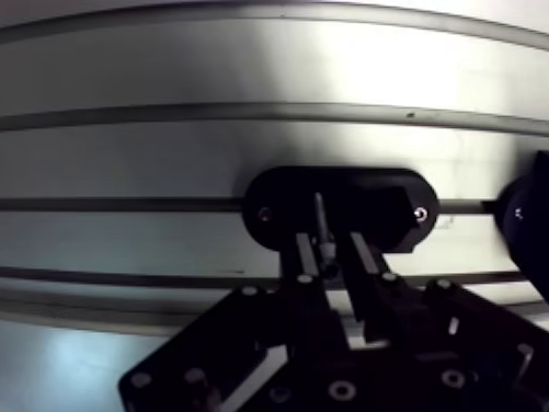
What's the distance to point (16, 210) from the camera position (centimeters)? A rough figure will do. -> 22 cm.
Quick check: how far is point (214, 282) from point (152, 128) (centimeters)? A rough figure will do. -> 10 cm.
Need depth of point (90, 58) from the camera. In centimeters, please. A rough figure will do. -> 19 cm.
How far away does point (214, 282) sit from the point where this was shot (centimeters)? A rough figure will do. -> 24 cm.
Camera-to-point (523, 78) range (centimeters)? A rough figure will do. -> 19 cm.
